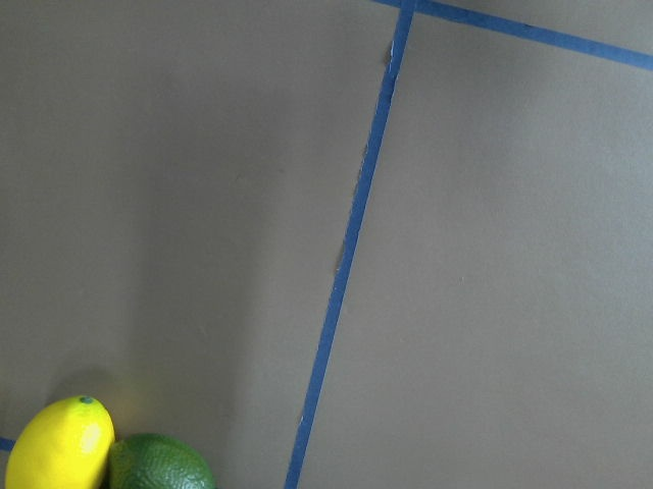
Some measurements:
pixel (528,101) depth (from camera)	34.5 centimetres
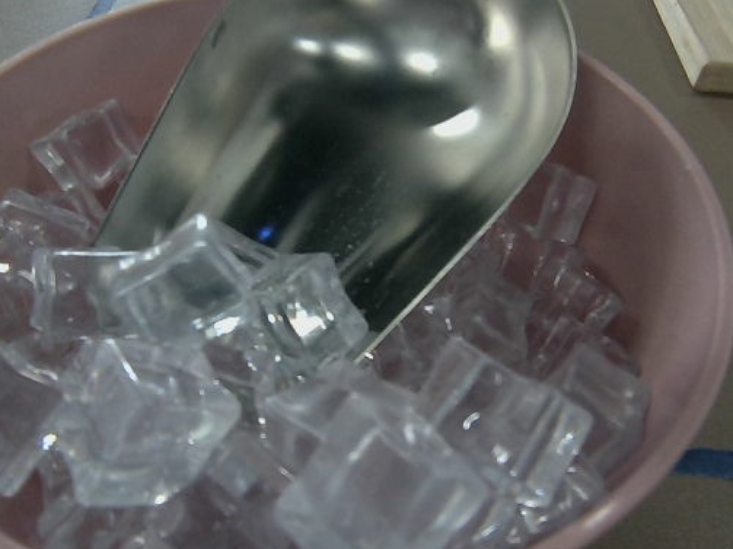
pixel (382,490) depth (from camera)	12.8 centimetres
